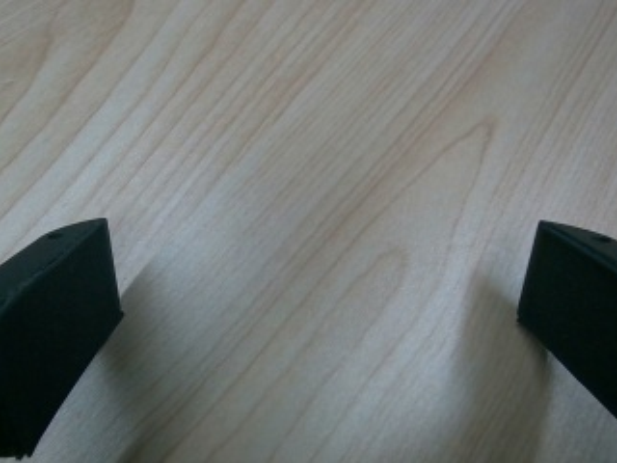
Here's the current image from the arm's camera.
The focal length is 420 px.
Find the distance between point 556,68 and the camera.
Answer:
approximately 5.2 in
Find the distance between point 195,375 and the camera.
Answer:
approximately 3.5 in
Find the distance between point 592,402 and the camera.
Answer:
approximately 3.6 in
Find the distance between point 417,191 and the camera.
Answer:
approximately 4.4 in
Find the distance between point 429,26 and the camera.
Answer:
approximately 5.4 in
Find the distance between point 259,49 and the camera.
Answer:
approximately 5.1 in
